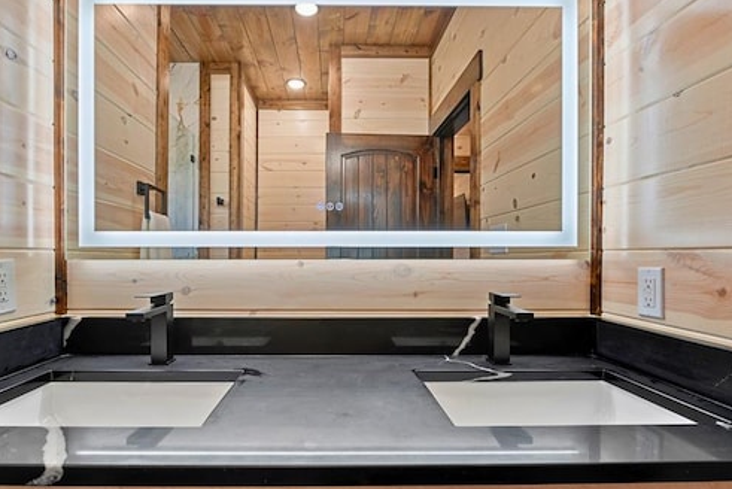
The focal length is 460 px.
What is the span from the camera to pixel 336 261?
1.27 metres

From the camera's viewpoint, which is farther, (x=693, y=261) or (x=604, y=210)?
(x=604, y=210)

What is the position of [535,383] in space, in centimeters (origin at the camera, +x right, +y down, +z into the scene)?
(39, 33, 110)

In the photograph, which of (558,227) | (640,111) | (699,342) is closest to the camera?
(699,342)

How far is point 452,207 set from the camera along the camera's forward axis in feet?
4.35

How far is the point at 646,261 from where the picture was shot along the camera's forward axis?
1.11 m

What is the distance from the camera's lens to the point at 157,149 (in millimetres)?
1279

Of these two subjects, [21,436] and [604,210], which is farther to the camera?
[604,210]

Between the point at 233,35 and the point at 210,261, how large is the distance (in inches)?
25.7

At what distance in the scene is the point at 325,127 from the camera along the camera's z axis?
50.9 inches

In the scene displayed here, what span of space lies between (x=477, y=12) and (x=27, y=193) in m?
1.29

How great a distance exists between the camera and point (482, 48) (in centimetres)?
133

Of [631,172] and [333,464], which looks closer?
[333,464]

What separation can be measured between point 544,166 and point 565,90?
0.73 ft

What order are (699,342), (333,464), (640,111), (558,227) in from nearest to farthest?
(333,464)
(699,342)
(640,111)
(558,227)

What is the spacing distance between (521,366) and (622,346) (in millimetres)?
247

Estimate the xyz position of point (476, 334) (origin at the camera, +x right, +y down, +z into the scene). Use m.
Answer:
(0.29, 0.24, 1.25)

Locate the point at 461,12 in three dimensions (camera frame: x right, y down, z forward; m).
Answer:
(0.27, -0.66, 1.31)

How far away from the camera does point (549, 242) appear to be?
4.37ft

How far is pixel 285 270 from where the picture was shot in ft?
4.10

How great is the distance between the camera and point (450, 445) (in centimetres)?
68

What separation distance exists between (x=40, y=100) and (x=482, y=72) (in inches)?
47.5

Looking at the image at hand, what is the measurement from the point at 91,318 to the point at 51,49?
722 millimetres
